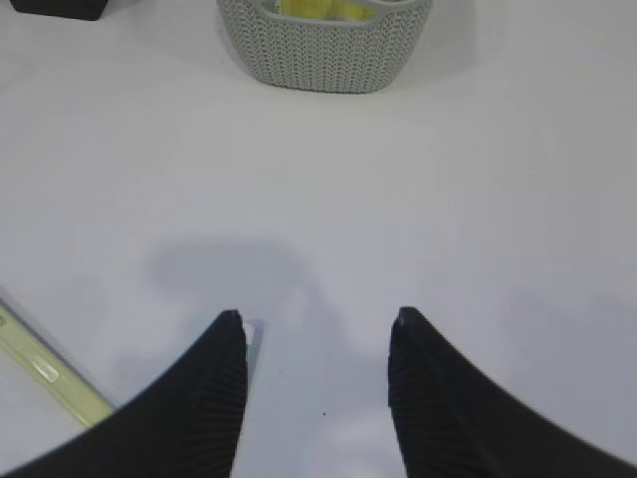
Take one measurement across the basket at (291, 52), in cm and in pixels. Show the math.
Actual span ≈ 12.9 cm
Edge pixels: (234, 46), (414, 46)
Apparent span = 414 - 234 = 180 px
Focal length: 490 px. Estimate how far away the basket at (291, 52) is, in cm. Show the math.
Depth = focal length × actual span / apparent span = 490 × 12.9 / 180 = 35.1 cm
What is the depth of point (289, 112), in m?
0.37
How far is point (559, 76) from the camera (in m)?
0.39
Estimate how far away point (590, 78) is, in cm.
39.0
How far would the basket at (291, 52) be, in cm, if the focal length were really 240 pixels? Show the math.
Depth = focal length × actual span / apparent span = 240 × 12.9 / 180 = 17.2 cm
